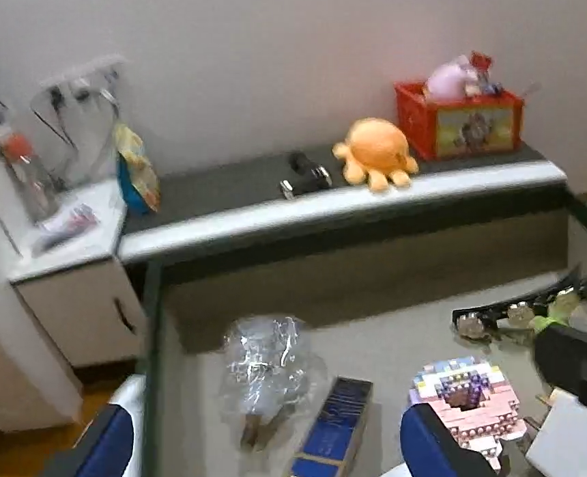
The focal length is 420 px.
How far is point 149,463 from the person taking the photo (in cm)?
13.6

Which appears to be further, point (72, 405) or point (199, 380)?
point (72, 405)

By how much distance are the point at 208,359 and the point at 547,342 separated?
0.19 meters

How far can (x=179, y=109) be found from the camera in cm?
110.2

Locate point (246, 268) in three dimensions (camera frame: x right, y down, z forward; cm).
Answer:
(-2.7, 1.7, 23.8)

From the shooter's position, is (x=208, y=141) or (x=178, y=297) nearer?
(x=178, y=297)

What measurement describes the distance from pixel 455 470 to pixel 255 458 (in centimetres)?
13.2

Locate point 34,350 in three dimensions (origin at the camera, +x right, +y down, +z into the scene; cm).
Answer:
(-65.3, 26.5, 89.0)

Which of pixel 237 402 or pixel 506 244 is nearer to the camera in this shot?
pixel 237 402

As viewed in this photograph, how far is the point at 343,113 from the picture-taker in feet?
3.90

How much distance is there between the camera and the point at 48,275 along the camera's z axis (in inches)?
33.76

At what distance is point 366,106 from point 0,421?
4.680 feet

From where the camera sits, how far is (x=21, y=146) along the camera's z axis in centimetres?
93.6

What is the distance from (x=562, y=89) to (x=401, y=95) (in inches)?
27.13

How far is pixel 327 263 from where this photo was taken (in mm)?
244

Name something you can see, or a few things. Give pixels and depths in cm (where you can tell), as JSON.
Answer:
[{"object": "clear glass bottle", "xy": [267, 369]}, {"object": "tray", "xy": [410, 285], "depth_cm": 25.4}]

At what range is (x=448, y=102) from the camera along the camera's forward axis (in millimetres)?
1002

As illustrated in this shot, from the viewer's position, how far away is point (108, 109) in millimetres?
1036
